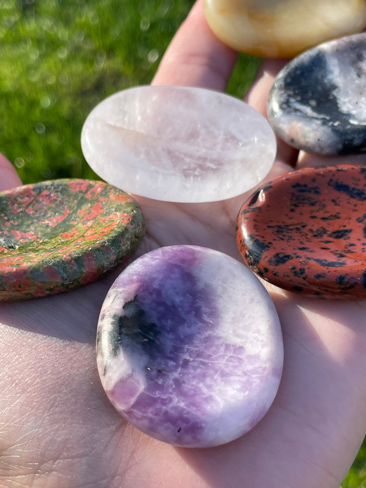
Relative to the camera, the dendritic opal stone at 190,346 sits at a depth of 132 mm.
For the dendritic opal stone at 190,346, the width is 34 mm.
